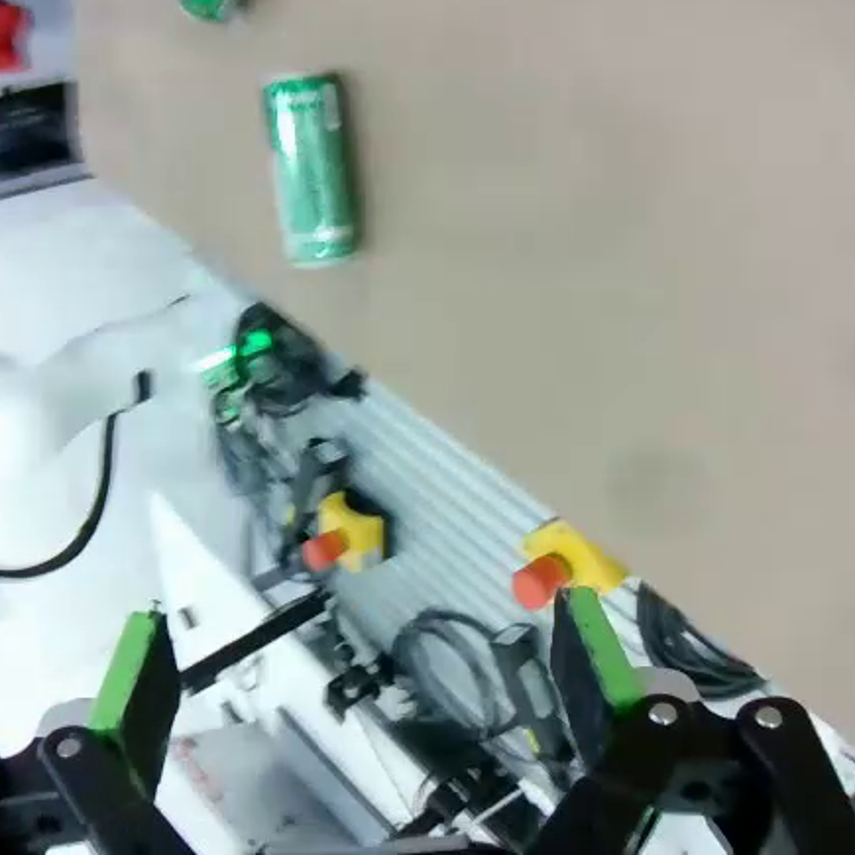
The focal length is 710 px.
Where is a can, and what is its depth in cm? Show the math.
Pixel: (299, 103)
Edges: (273, 175), (347, 166)
Apparent size = √((347 − 273)² + (175 − 166)²) = 75 px
Actual size ≈ 5.1 cm
Distance = focal length × actual size / apparent size = 710 × 5.1 / 75 = 48.3 cm
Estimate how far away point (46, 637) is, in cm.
233.3
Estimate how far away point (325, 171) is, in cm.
46.2
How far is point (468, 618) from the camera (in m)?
0.80
